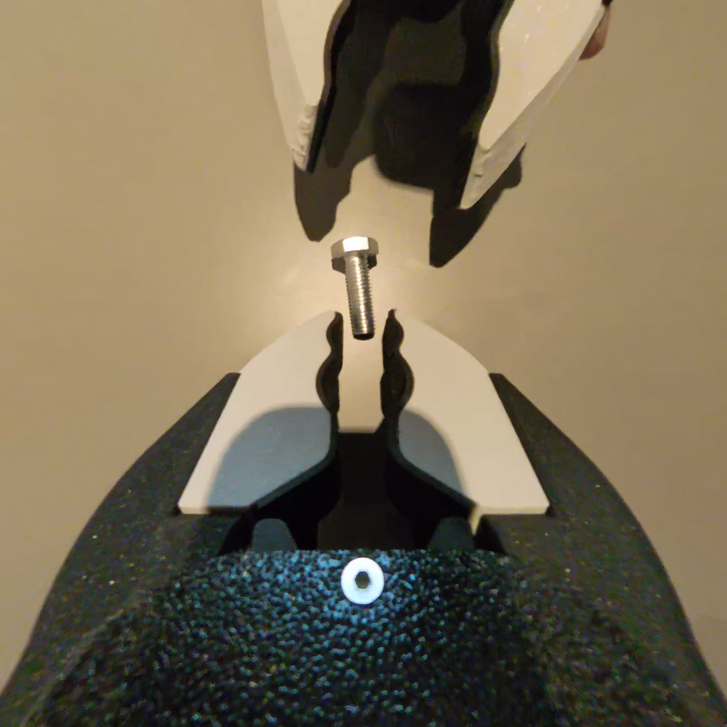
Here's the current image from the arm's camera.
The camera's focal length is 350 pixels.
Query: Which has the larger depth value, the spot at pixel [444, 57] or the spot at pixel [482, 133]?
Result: The spot at pixel [444, 57]
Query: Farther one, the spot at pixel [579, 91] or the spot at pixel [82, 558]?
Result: The spot at pixel [579, 91]
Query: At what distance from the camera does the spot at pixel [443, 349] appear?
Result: 10.6 cm
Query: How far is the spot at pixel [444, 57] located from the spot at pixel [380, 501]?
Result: 20.1 cm
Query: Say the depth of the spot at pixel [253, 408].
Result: 8.5 cm
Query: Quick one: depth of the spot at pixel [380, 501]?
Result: 14.3 cm
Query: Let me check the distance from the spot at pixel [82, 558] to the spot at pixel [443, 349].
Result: 9.1 cm
